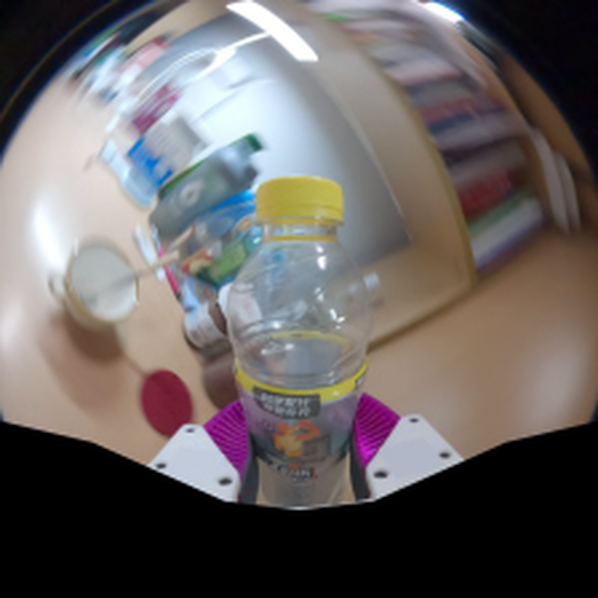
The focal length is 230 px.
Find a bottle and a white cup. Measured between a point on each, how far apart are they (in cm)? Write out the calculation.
Bottle: pixel (300, 319), depth: about 7.6 cm
White cup: pixel (110, 265), depth: about 19.5 cm
Offset across the image: about 21.9 cm
Depth offset = 19.5 - 7.6 = 11.9 cm
Distance = sqrt(offset across the image^2 + depth offset^2) = sqrt(21.9^2 + 11.9^2) = 24.9 cm
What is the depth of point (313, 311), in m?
0.077
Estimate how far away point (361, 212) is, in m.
0.606
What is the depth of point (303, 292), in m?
0.077
